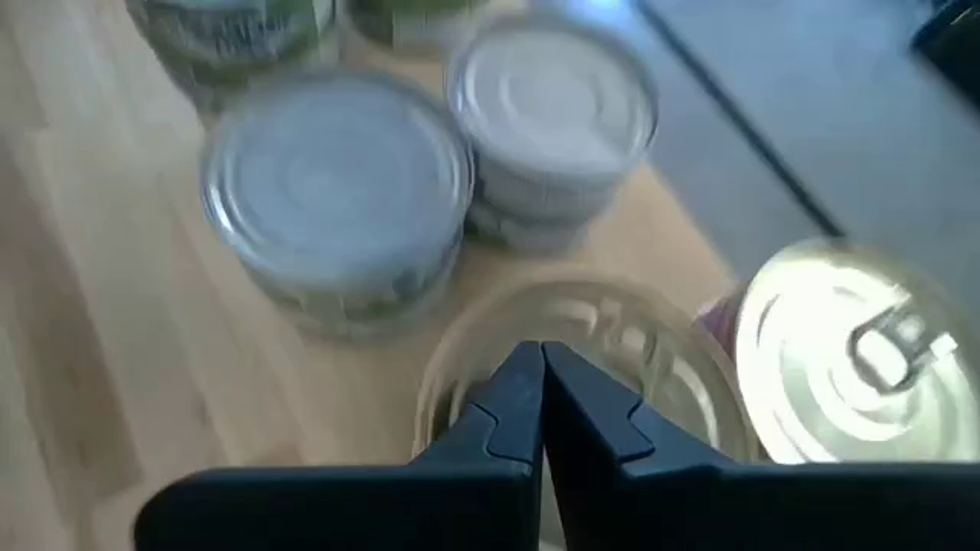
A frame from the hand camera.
The width across the round lid at [339, 178] works out to 8.6cm.
Between the round lid at [339, 178] and the plain silver lid at [548, 89], the one closer to the camera is the round lid.
Along the camera's viewing axis, the tin at [225, 43] is 19.5cm out.
